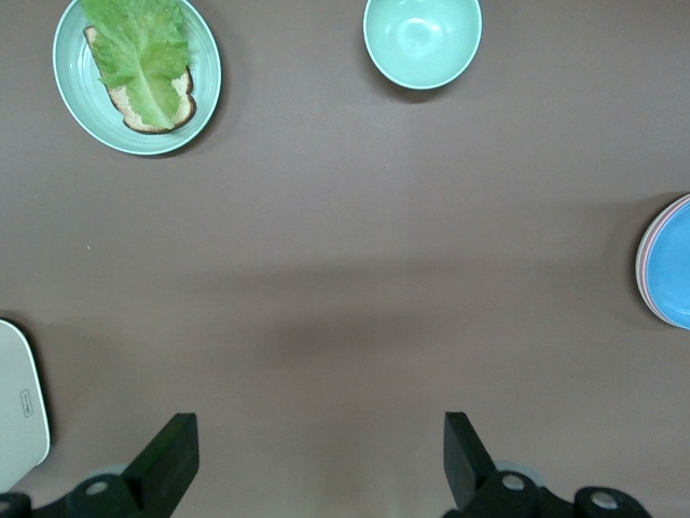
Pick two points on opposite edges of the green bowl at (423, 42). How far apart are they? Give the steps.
Physical span ~ 13.0 cm
Edges: (366, 44), (478, 44)
Apparent span = 478 - 366 = 112 px
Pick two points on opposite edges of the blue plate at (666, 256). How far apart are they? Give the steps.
Physical span ~ 14.7 cm
Edges: (665, 213), (665, 319)
Apparent span = 319 - 213 = 106 px
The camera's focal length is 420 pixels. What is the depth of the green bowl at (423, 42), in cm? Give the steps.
Distance = focal length * physical span / apparent span = 420 * 13.0 / 112 = 48.8 cm
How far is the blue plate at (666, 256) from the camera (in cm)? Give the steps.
Distance = focal length * physical span / apparent span = 420 * 14.7 / 106 = 58.2 cm
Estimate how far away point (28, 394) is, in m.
0.564
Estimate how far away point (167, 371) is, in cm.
60.1
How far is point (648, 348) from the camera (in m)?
0.605
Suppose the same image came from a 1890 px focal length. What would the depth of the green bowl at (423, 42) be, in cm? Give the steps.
Distance = focal length * physical span / apparent span = 1890 * 13.0 / 112 = 219.4 cm
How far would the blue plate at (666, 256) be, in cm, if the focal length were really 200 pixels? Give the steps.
Distance = focal length * physical span / apparent span = 200 * 14.7 / 106 = 27.7 cm
